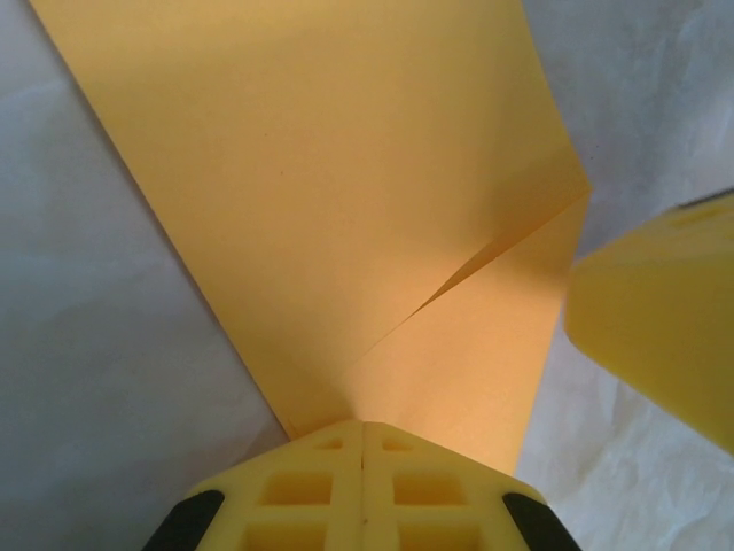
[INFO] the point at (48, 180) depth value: 0.06 m
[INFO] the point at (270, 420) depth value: 0.09 m
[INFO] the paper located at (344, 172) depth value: 0.09 m
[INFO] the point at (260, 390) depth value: 0.08 m
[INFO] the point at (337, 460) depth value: 0.07 m
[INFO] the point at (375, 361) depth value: 0.10 m
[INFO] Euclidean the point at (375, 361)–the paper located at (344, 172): 0.04 m
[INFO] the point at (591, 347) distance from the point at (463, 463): 0.03 m
